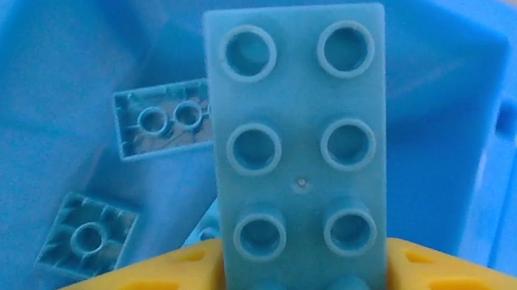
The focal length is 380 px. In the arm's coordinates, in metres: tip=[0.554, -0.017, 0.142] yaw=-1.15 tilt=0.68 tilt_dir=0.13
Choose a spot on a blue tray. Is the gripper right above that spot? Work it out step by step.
Blue tray: pixel (450, 77)
Where the gripper would land: (304, 260)
Gap right in the picture ≈ 0.063 m
Gap up in the picture ≈ 0.058 m
Picture right, in the arm's axes = (cos(yaw), sin(yaw)) = (cos(-1.15), sin(-1.15)) = (0.408, -0.913)
Picture up, in the arm's axes = (-sin(yaw), cos(yaw)) = (0.913, 0.408)
Move = gap right × picture right + gap up × picture up = 0.063 × (0.408, -0.913) + 0.058 × (0.913, 0.408) = (0.079, -0.034) m
Goal = tip + move = (0.554, -0.017) + (0.079, -0.034) = (0.633, -0.051) m
Distance to move = √(0.079² + (-0.034)²) = 0.086 m
Lined up (within 0.02 m)? 0.086 ≥ 0.02, so no
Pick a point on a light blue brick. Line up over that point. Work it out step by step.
Light blue brick: pixel (298, 174)
Where the gripper would land: (304, 260)
Gap right in the picture ≈ -0.007 m
Gap up in the picture ≈ 0.019 m
Picture right, in the arm's axes = (cos(yaw), sin(yaw)) = (cos(-1.15), sin(-1.15)) = (0.408, -0.913)
Picture up, in the arm's axes = (-sin(yaw), cos(yaw)) = (0.913, 0.408)
Move = gap right × picture right + gap up × picture up = -0.007 × (0.408, -0.913) + 0.019 × (0.913, 0.408) = (0.014, 0.014) m
Goal = tip + move = (0.554, -0.017) + (0.014, 0.014) = (0.568, -0.003) m
Distance to move = √(0.014² + 0.014²) = 0.01980 m
Lined up before the move (within 0.02 m)? 0.01980 < 0.02, so yes
